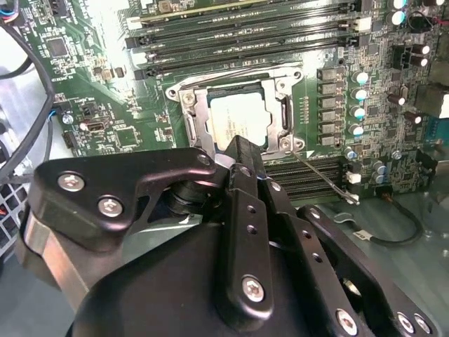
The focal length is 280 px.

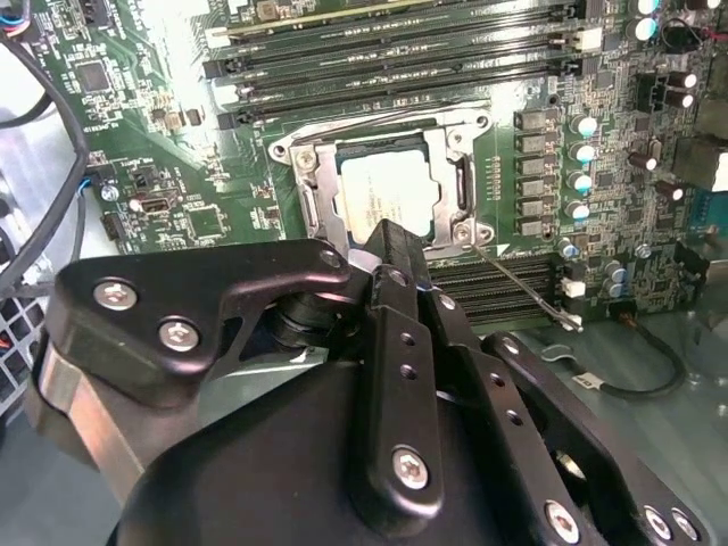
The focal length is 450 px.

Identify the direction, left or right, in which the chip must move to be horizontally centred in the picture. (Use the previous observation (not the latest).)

right

